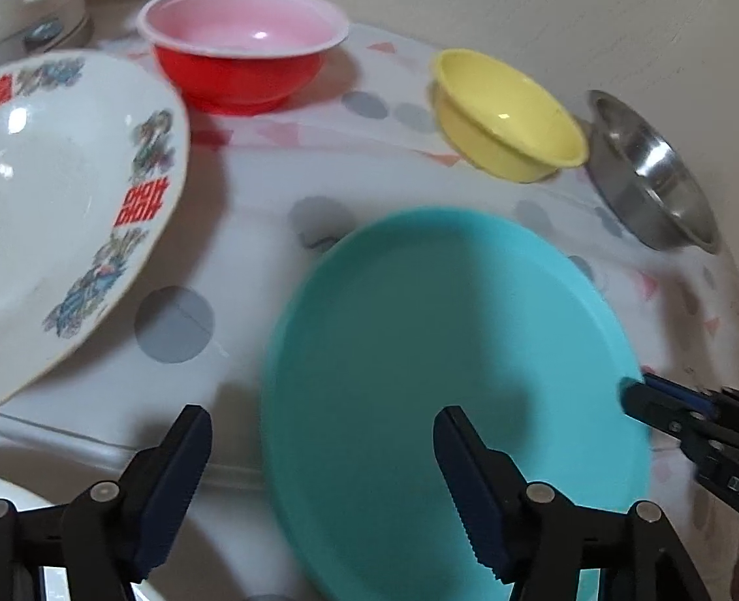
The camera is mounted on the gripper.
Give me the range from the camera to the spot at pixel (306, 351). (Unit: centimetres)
14.4
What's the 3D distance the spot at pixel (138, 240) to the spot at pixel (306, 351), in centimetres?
7.1
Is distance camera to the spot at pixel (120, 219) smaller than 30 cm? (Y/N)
Y
